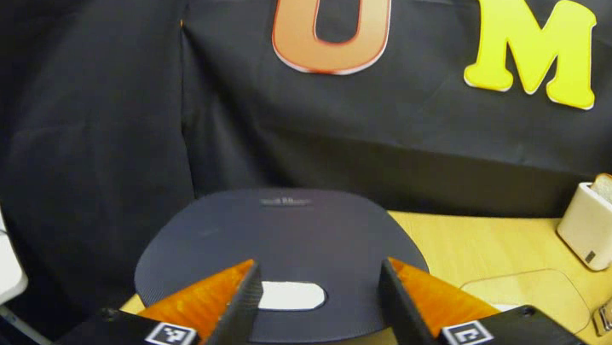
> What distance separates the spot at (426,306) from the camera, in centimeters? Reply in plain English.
The spot at (426,306) appears at a camera distance of 9.3 cm.
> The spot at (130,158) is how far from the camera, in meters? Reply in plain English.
From the lens, the spot at (130,158) is about 0.640 m away.
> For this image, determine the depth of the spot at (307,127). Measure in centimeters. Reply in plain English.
Relative to the camera, the spot at (307,127) sits at a depth of 61.4 cm.
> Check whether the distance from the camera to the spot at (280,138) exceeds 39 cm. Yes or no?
yes
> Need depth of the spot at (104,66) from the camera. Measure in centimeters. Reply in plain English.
The distance from the camera to the spot at (104,66) is 49.9 cm.
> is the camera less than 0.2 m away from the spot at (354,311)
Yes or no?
yes
